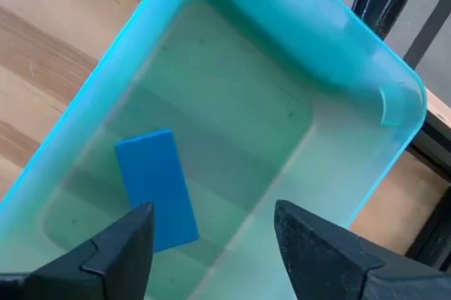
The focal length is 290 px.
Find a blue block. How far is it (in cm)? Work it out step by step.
Pixel: (147, 156)
Edge pixels: (142, 135), (171, 247)
Size in the image = √((171 − 142)² + (247 − 135)²) = 116 px
Actual size ≈ 6.1 cm
Distance = focal length × actual size ÷ size in the image = 290 × 6.1 ÷ 116 = 15.2 cm
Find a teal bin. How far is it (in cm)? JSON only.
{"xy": [284, 95], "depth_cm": 19.1}
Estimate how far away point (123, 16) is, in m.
0.168
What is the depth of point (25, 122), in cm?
16.6
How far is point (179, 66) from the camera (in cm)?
17.7
